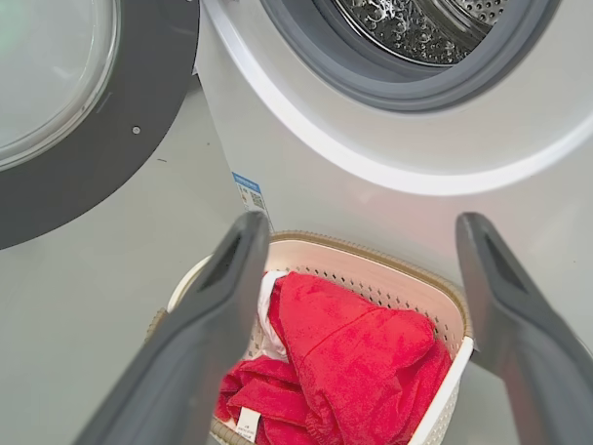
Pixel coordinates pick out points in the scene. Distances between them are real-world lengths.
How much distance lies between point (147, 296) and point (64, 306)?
0.134 m

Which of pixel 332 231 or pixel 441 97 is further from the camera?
pixel 332 231

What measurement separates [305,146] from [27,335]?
1.696ft

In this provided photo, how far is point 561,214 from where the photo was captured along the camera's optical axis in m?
0.352

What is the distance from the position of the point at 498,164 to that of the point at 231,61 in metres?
0.332

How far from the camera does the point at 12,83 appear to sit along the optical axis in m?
0.392

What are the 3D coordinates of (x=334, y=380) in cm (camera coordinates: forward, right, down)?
(44.0, 3.4, 14.5)

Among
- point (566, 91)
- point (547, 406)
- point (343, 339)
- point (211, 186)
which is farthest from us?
point (211, 186)

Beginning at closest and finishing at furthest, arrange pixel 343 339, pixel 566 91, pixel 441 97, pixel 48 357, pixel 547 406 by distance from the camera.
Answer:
pixel 547 406, pixel 566 91, pixel 441 97, pixel 343 339, pixel 48 357

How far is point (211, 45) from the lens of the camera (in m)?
0.574

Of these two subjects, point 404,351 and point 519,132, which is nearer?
point 519,132

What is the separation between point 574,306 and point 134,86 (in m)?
0.466

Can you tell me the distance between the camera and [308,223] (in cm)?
62.9

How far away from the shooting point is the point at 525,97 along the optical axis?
0.345 metres

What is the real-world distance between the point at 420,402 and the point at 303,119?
1.069 feet

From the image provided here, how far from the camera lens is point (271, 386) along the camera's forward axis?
507 mm

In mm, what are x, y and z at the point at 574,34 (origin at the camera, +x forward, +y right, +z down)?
(297, 183, -124)

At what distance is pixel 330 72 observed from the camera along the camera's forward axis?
48.3 centimetres

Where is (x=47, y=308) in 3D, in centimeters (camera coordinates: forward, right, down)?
(78.2, -38.8, 13.5)

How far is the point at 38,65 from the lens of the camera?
394 mm

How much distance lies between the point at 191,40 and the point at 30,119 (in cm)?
19.4

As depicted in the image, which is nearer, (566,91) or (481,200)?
(566,91)

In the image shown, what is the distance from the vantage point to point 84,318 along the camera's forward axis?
0.751 m
